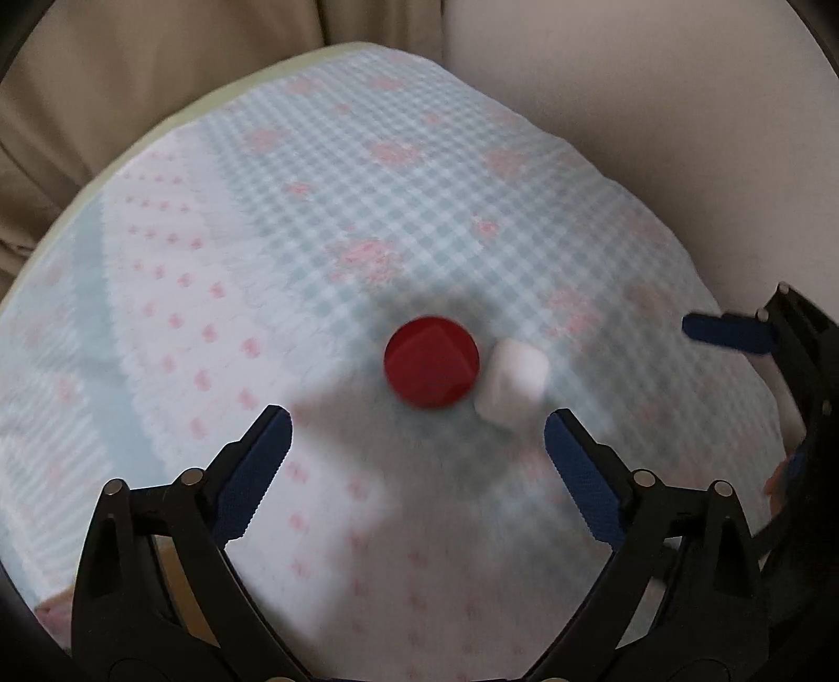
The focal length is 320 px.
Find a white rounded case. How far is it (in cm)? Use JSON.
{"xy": [513, 386], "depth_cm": 20.0}
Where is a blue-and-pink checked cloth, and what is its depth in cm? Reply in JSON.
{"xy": [325, 173], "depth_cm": 27.7}
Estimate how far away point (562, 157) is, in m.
0.305
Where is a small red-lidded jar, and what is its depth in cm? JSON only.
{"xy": [431, 361], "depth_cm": 18.3}
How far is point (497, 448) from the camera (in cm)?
19.5
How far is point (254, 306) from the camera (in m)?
0.225
